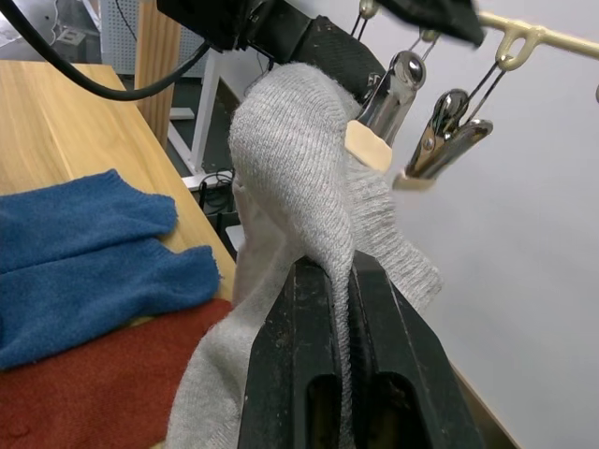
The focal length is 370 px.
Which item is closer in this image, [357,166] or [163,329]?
[357,166]

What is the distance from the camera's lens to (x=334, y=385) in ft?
0.19

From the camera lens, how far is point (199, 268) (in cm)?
30.2

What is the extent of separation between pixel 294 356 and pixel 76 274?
0.27 meters

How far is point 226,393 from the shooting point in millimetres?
107

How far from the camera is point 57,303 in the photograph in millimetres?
244

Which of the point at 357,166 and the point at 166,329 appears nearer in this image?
the point at 357,166

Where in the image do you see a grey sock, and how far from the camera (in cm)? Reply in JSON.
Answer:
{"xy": [300, 186], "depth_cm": 8.4}

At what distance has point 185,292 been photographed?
0.29 metres

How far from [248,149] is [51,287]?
0.24 m

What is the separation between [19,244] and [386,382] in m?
0.31

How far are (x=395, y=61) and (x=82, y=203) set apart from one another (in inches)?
11.87

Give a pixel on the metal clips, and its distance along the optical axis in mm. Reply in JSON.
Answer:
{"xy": [398, 84], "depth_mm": 134}

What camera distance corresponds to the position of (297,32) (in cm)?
15.2

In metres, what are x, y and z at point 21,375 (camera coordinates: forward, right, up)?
(0.211, -0.162, -0.091)

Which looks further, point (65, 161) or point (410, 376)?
point (65, 161)

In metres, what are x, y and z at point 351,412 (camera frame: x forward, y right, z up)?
(0.070, 0.010, -0.037)

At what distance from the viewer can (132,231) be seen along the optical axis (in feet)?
1.02

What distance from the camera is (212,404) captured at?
107 mm
